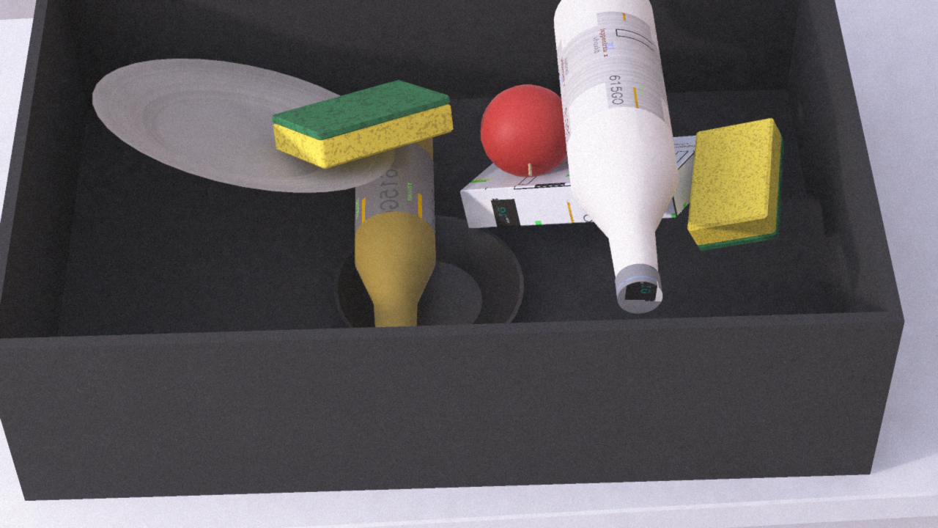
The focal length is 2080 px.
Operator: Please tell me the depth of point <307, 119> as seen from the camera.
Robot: about 1.52 meters
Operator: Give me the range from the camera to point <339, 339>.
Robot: about 1.35 meters
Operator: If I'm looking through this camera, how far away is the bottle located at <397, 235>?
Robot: about 1.53 meters
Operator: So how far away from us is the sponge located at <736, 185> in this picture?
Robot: about 1.50 meters
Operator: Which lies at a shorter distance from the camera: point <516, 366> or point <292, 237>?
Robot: point <516, 366>
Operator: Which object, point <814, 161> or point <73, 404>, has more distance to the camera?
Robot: point <814, 161>
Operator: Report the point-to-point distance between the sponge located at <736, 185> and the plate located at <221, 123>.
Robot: about 0.39 meters
